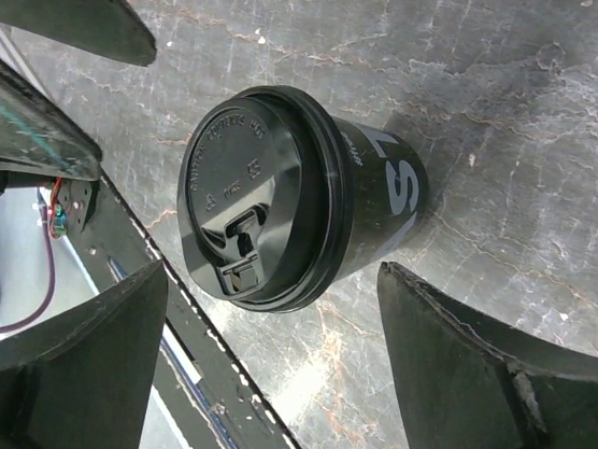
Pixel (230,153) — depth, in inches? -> It's roughly 7.1 inches from the lens.
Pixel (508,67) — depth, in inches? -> It's roughly 8.3 inches from the lens.
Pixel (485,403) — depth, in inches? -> It's roughly 3.0 inches from the lens.
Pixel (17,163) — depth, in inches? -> It's roughly 5.6 inches from the lens.
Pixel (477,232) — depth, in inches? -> It's roughly 9.0 inches from the lens.
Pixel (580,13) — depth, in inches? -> It's roughly 7.5 inches from the lens.
